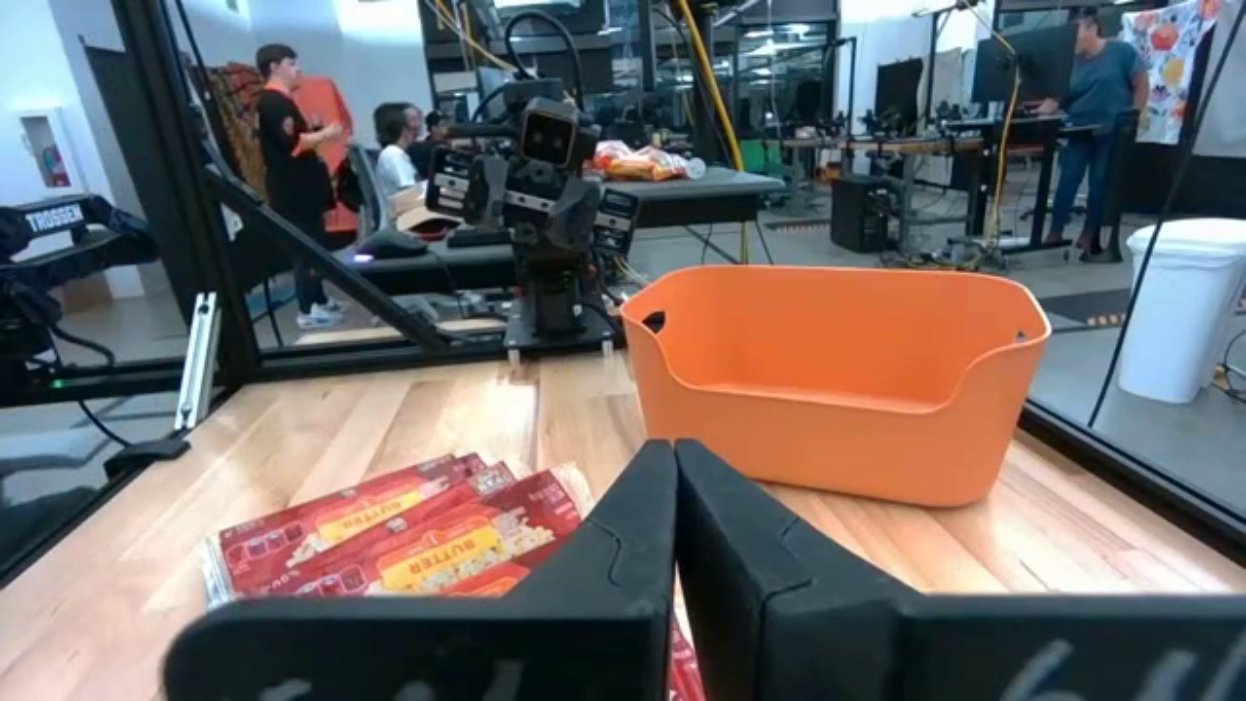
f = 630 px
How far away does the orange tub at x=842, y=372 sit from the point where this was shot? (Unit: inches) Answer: The depth is 21.7 in.
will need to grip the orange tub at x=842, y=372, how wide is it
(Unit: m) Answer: Approximately 0.241 m.
